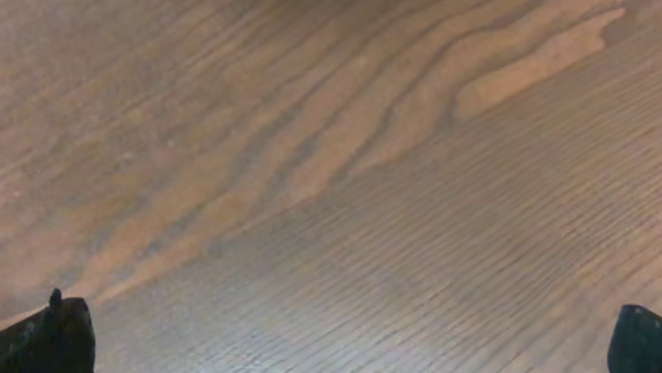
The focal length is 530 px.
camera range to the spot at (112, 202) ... 291 mm
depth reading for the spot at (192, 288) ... 291 mm
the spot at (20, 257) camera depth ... 288 mm
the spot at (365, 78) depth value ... 297 mm
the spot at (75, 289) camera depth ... 289 mm
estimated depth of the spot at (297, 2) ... 296 mm
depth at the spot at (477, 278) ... 296 mm
